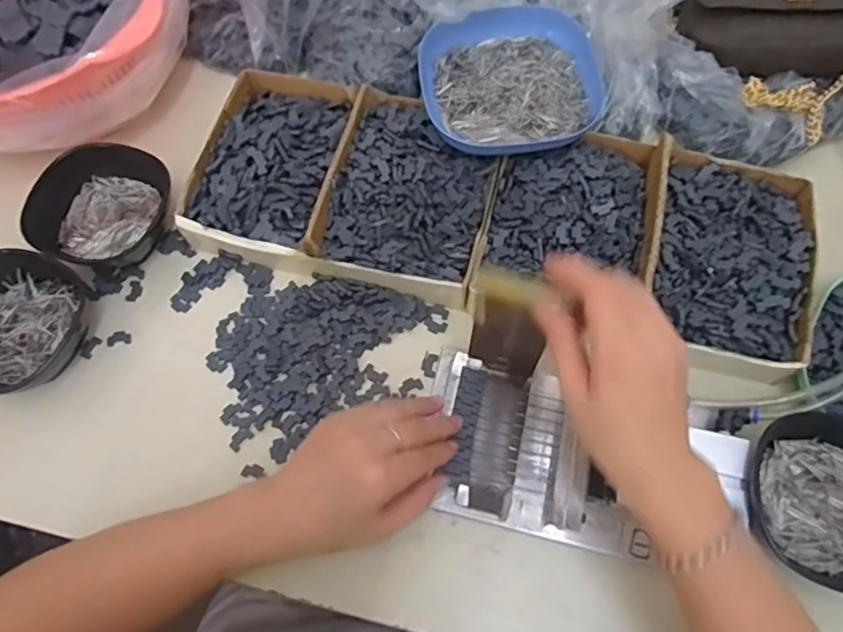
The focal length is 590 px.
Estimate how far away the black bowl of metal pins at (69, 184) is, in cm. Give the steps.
Edges: (23, 205), (168, 205)
Actual span ≈ 12.1 cm
Apparent span = 168 - 23 = 145 px
Depth = focal length · actual span / apparent span = 590 · 12.1 / 145 = 49.2 cm
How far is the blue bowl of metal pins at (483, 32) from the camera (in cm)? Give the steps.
Edges: (419, 84), (605, 84)
Actual span ≈ 15.6 cm
Apparent span = 605 - 419 = 186 px
Depth = focal length · actual span / apparent span = 590 · 15.6 / 186 = 49.5 cm
